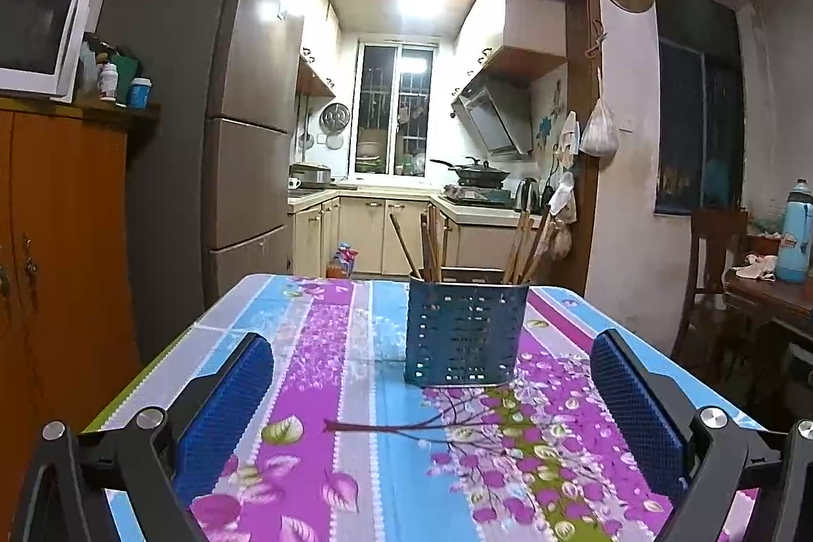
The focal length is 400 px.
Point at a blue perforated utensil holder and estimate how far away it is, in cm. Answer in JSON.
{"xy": [461, 330], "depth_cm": 46.0}
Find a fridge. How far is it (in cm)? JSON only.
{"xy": [196, 3], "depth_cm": 86.2}
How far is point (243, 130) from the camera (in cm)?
102.8
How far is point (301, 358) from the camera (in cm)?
50.5
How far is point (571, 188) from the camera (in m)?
1.747
